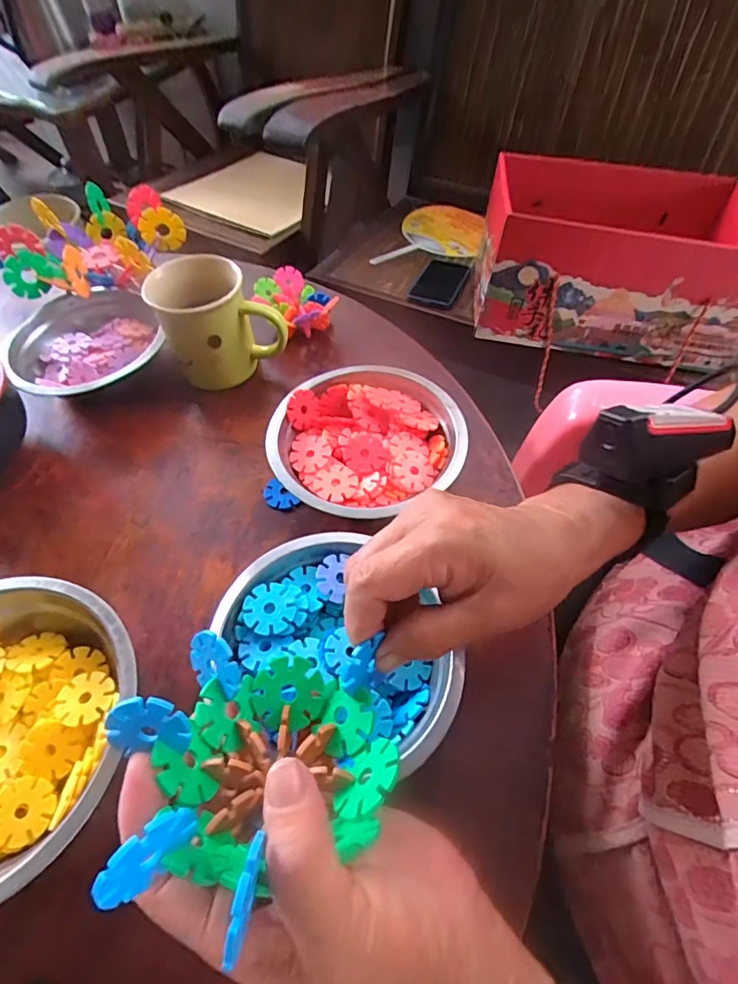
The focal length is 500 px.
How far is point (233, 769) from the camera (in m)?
0.158
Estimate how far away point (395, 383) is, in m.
0.368
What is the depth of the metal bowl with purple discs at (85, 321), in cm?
47.1
